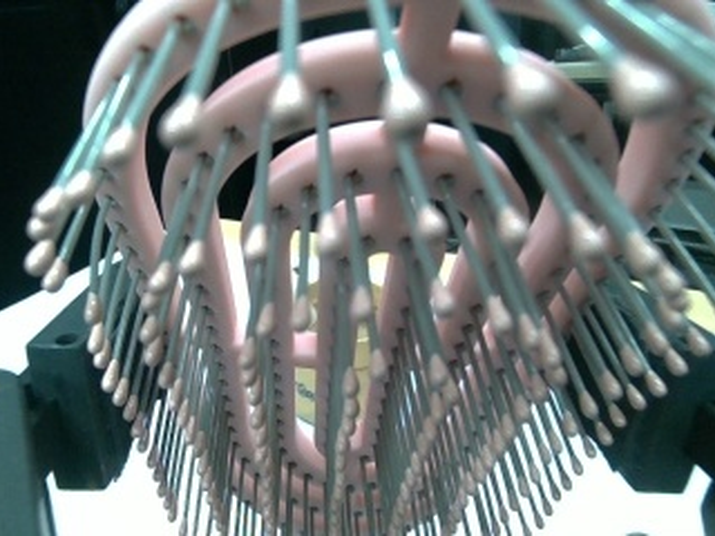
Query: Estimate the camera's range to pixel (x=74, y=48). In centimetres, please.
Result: About 110.3 cm
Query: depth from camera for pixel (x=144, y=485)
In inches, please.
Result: About 10.8 in
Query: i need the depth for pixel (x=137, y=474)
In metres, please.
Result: About 0.282 m
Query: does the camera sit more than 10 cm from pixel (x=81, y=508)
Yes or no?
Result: Yes
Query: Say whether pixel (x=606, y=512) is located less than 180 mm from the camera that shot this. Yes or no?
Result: No
